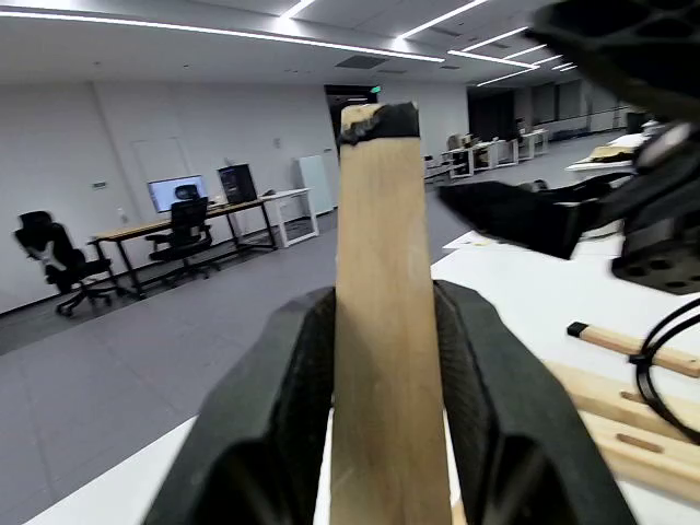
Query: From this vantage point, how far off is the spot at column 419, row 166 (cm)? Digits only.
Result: 10.1
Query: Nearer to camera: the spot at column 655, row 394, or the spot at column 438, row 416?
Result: spot at column 438, row 416
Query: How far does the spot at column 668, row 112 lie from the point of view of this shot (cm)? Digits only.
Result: 11.9
